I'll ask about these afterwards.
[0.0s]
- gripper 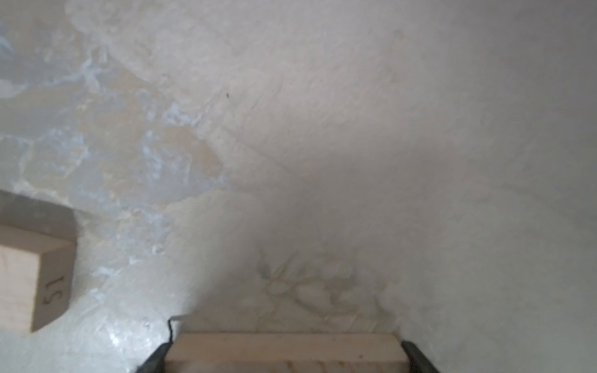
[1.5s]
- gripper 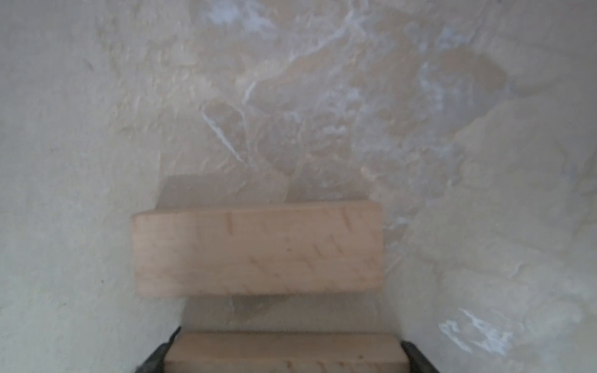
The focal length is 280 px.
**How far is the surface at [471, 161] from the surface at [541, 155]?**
0.9 inches

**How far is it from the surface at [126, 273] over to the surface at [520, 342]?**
5.5 inches

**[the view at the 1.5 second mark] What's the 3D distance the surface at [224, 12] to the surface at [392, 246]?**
3.6 inches

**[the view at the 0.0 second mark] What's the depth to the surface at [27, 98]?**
3.5 inches

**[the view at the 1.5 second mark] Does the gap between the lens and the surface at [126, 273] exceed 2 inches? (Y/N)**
Y

